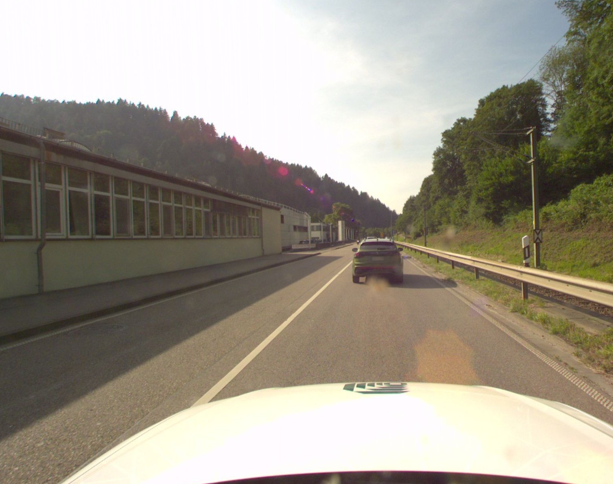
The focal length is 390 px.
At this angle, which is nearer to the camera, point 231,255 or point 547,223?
point 231,255

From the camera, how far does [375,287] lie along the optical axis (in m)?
12.0

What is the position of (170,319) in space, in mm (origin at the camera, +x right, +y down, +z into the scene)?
(-2491, 1451, 7990)

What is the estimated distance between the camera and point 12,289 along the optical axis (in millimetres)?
11058

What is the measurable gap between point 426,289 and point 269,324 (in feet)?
18.2

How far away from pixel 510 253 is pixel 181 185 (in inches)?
962

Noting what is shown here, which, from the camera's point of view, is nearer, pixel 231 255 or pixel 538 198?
pixel 231 255

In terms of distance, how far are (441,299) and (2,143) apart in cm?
1121

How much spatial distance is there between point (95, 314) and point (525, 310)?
27.3 ft

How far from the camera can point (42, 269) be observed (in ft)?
38.9

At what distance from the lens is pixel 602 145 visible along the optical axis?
121ft

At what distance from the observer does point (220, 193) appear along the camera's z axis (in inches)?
945

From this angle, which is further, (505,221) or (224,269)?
(505,221)

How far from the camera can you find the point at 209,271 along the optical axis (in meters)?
17.6

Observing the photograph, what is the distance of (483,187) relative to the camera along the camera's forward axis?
43.1m

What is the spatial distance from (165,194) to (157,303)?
10.8 m

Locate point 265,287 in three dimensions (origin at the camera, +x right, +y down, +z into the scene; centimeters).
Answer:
(-115, 140, 1248)

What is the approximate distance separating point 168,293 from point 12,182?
16.0 ft

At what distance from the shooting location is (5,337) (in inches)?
265

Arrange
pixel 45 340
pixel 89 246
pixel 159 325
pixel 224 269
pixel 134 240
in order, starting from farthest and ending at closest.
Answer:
pixel 224 269
pixel 134 240
pixel 89 246
pixel 159 325
pixel 45 340

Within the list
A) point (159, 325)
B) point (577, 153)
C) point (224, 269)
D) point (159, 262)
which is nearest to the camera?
point (159, 325)

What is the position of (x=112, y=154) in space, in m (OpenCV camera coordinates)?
(-6.75, -3.12, 15.30)

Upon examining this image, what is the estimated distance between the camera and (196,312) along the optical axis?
865 centimetres
